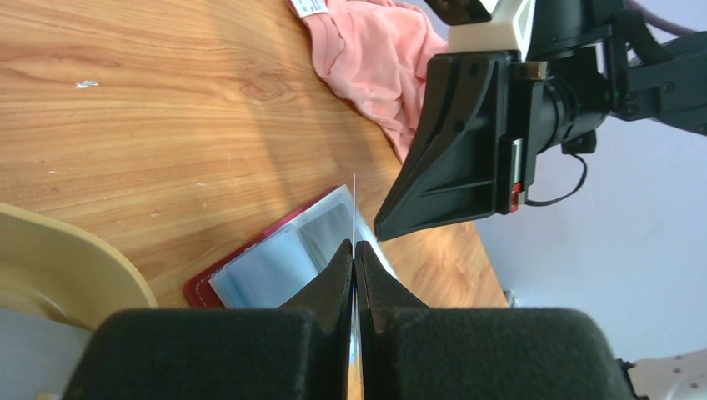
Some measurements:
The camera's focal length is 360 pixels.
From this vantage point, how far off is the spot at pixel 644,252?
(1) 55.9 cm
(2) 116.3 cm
1

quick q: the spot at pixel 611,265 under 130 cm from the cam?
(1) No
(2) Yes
2

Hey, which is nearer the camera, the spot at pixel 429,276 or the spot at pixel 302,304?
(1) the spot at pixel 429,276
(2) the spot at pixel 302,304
2

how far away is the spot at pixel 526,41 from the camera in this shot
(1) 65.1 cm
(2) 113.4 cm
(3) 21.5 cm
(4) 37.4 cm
3

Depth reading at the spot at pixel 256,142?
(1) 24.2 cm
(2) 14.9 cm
1

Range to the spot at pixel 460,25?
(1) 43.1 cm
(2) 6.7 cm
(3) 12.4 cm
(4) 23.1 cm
4

